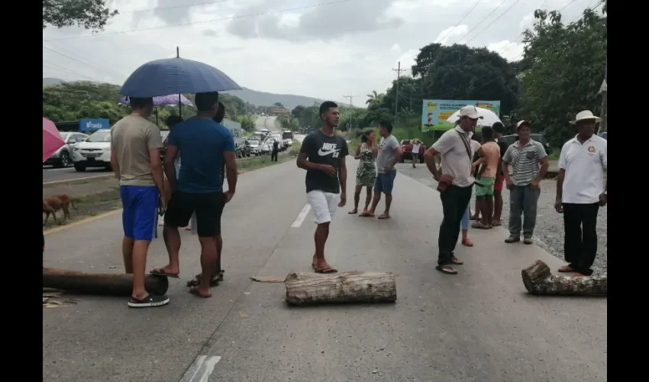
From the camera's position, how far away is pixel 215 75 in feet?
17.7

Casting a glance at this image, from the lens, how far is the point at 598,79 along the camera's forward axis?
107ft

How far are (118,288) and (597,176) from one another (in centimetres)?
507

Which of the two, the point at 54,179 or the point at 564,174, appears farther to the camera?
the point at 54,179

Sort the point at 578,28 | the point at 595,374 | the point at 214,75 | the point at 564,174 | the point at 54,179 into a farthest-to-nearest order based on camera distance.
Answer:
the point at 578,28 > the point at 54,179 > the point at 564,174 > the point at 214,75 > the point at 595,374

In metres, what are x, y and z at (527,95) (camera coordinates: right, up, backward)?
(16.44, 7.77, -46.19)

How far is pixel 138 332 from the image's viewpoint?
451 centimetres

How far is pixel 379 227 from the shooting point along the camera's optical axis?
987cm

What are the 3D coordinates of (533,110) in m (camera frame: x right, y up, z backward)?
(14.84, 5.72, -40.47)

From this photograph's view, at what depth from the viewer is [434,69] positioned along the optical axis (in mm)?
63594

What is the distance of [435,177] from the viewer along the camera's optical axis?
6684 millimetres

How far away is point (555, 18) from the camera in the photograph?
3697 centimetres

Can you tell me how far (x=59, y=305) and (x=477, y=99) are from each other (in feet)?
192

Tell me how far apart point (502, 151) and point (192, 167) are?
24.0 feet

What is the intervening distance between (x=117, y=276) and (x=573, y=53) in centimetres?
3419

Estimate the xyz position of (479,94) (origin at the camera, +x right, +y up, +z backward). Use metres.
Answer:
(16.15, 10.09, -59.50)

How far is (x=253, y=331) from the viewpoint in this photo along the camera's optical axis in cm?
459

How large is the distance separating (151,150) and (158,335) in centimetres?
160

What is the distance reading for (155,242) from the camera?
27.1 ft

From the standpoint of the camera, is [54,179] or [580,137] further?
[54,179]

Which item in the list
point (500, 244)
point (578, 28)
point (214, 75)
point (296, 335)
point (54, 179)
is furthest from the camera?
point (578, 28)

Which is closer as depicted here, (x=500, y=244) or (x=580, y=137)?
(x=580, y=137)

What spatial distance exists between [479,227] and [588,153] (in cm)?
378
